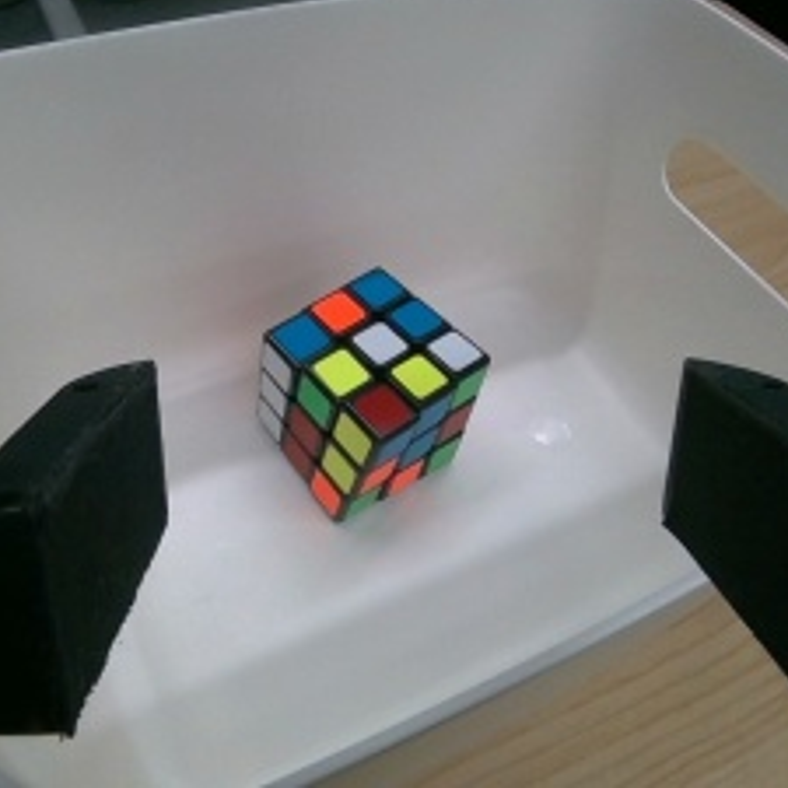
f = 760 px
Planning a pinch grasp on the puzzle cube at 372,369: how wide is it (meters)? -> 0.075 meters
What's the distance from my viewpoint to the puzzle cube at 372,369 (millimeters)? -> Roughly 250 millimeters.
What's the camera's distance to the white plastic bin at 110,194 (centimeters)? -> Depth: 23.3 centimeters.
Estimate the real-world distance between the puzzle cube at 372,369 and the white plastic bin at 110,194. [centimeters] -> Approximately 9.9 centimeters.
